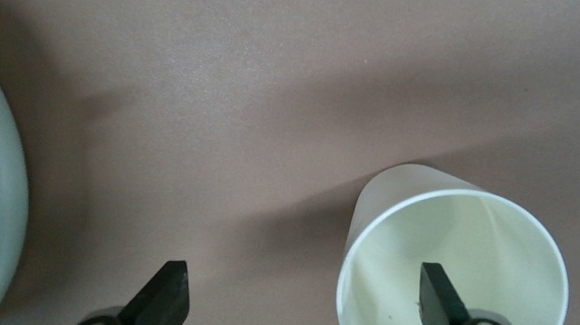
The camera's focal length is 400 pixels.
fingertip distance (the cup at (417, 214)) - 7.6 cm
